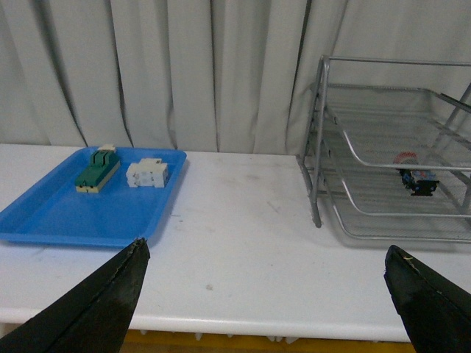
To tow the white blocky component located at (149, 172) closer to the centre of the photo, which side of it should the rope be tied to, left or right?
right
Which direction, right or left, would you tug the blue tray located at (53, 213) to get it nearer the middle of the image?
right
